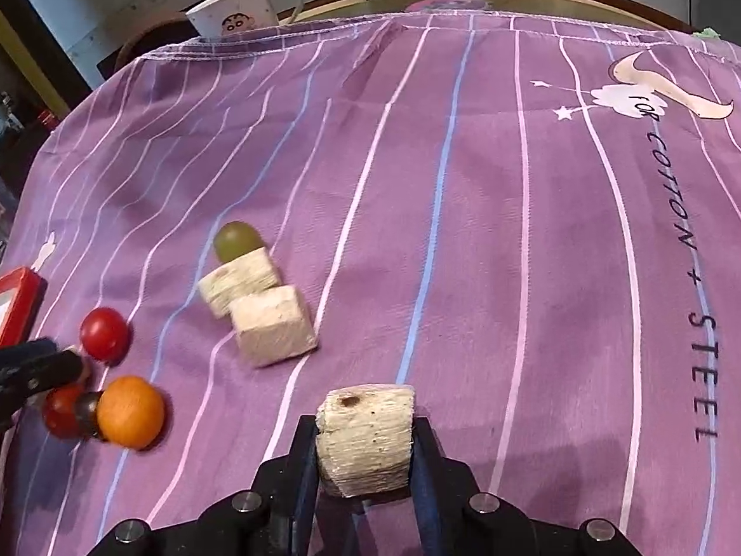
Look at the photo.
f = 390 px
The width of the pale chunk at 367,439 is 1.0in.
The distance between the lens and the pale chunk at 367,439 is 4.1in.
